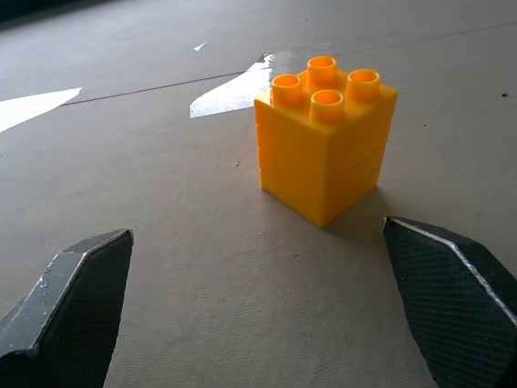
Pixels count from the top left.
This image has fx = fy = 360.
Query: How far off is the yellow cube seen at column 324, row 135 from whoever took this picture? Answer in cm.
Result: 10.3
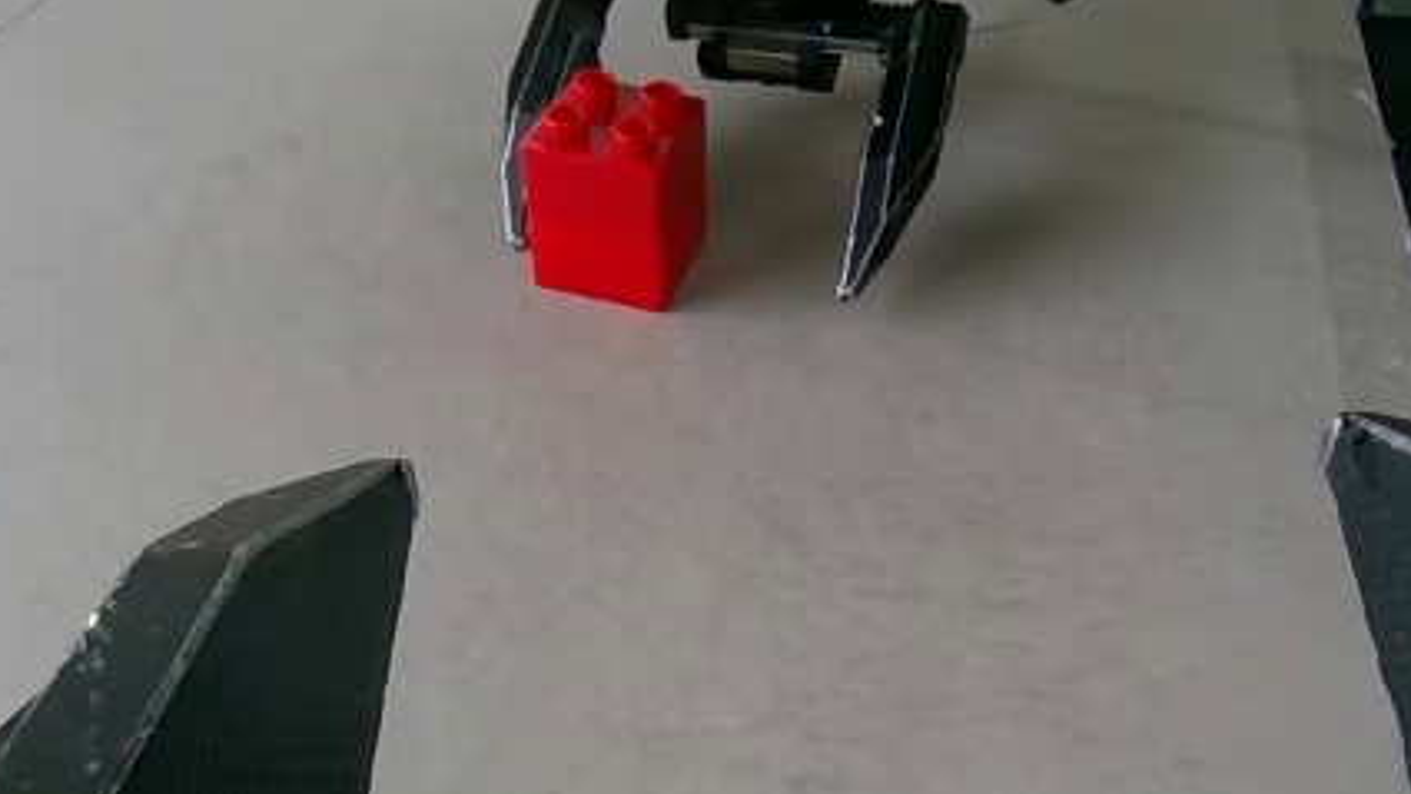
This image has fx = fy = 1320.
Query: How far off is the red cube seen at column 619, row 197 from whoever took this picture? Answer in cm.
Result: 27.2
